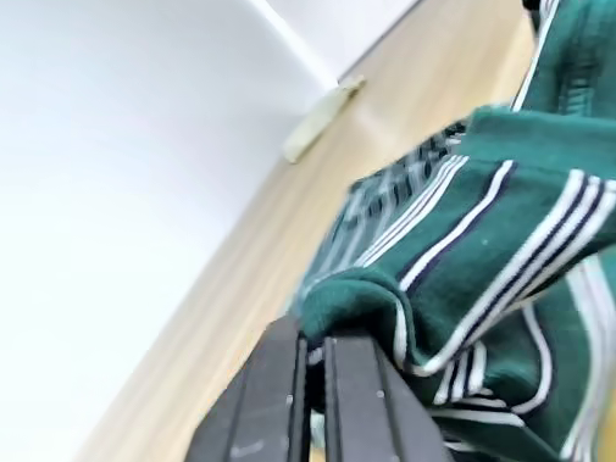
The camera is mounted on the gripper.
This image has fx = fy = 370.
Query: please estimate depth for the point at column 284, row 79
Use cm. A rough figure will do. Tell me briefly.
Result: 101 cm, roughly.
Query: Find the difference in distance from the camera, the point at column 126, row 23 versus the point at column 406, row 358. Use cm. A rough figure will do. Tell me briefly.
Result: Around 72 cm, I think.
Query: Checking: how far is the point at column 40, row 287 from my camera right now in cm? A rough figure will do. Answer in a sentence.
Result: It's about 60 cm away.
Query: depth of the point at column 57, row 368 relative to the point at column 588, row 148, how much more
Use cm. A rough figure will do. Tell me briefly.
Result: Estimated 48 cm.
